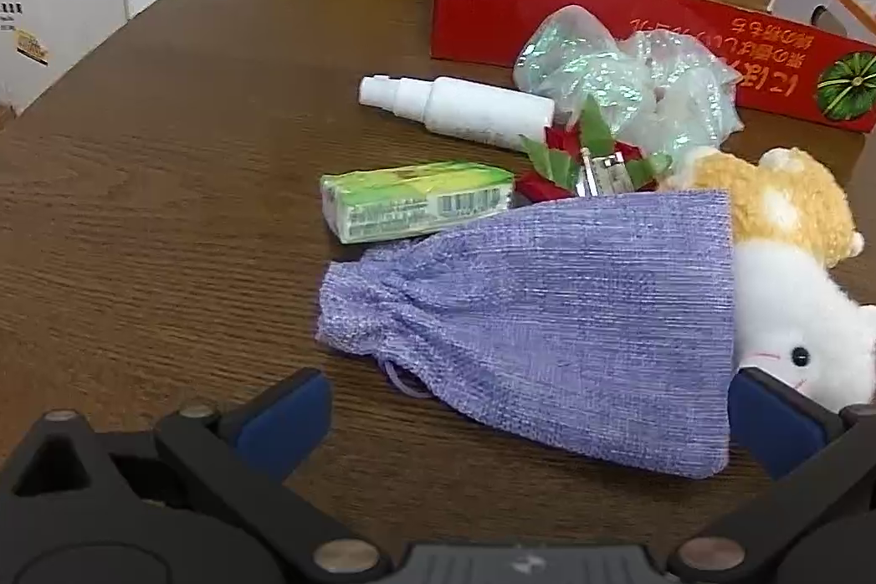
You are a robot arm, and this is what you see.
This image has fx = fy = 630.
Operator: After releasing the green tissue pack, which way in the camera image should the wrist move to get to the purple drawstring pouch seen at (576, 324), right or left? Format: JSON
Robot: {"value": "right"}
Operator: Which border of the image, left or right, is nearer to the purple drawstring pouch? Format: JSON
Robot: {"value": "right"}
